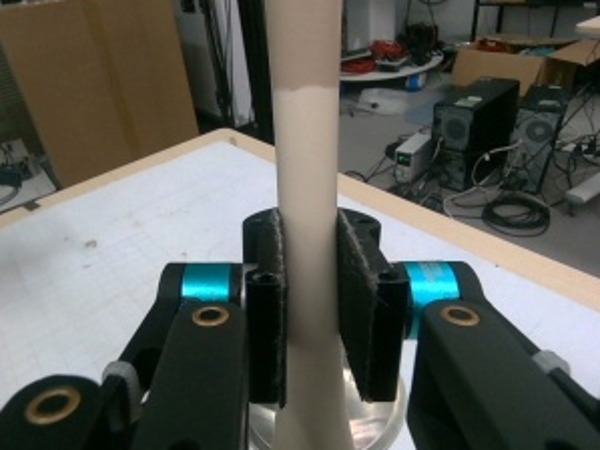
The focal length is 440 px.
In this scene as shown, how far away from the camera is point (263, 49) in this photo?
1.598 m

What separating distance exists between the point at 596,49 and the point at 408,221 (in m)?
2.281

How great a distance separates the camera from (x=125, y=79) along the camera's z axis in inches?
78.40

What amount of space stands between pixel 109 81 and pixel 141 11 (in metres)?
0.344

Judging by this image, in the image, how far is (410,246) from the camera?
0.550 m

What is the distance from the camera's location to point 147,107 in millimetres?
2112

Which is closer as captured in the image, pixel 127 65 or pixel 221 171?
pixel 221 171

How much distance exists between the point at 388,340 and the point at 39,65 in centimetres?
214.4

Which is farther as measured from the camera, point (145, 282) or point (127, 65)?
point (127, 65)

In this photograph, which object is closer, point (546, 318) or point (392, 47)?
point (546, 318)

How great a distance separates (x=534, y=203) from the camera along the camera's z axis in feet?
5.524

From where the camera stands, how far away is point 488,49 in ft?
8.426

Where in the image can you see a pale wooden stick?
(308, 191)

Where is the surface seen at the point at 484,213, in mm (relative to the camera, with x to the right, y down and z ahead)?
(692, -41, 1707)

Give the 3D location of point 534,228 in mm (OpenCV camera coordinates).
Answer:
(824, 11, 1609)

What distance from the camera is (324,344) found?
10.7cm

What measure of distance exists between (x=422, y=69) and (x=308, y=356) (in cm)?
302.1

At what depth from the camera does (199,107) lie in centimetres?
264.5
